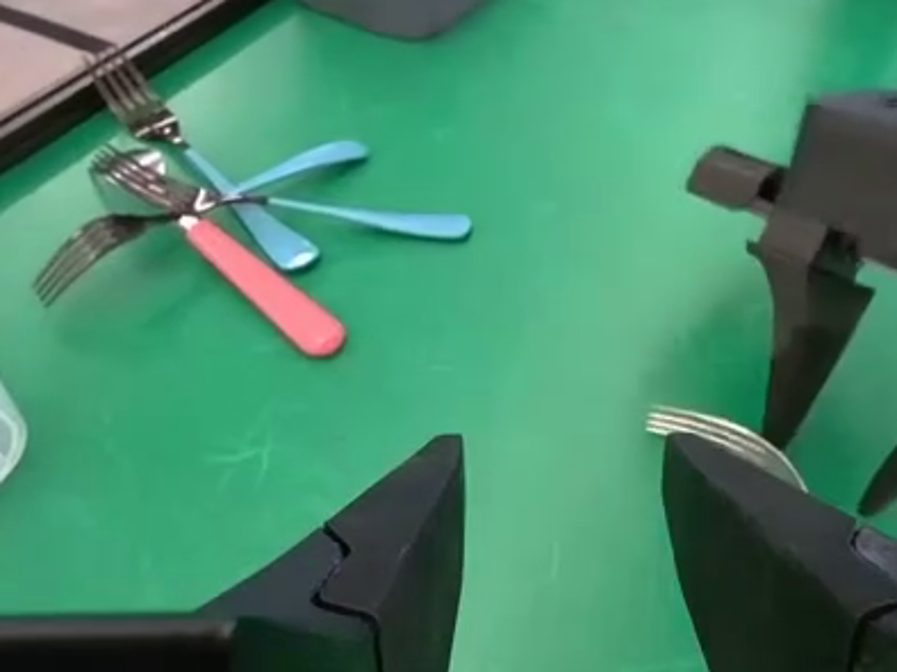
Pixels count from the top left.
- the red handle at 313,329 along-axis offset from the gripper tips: 199 mm
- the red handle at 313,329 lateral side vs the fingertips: left
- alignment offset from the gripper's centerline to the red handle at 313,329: left by 90 mm, down by 47 mm
